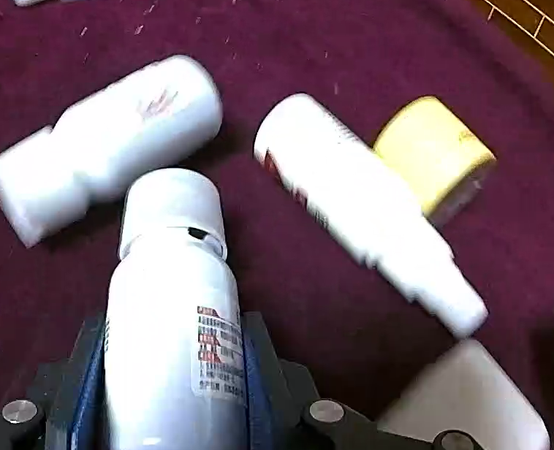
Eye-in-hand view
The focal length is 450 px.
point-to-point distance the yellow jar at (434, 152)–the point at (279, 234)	6 centimeters
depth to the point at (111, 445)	8 centimeters
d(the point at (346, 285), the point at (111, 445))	9 centimeters
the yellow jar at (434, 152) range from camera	15 centimeters
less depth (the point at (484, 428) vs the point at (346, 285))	The point at (484, 428)
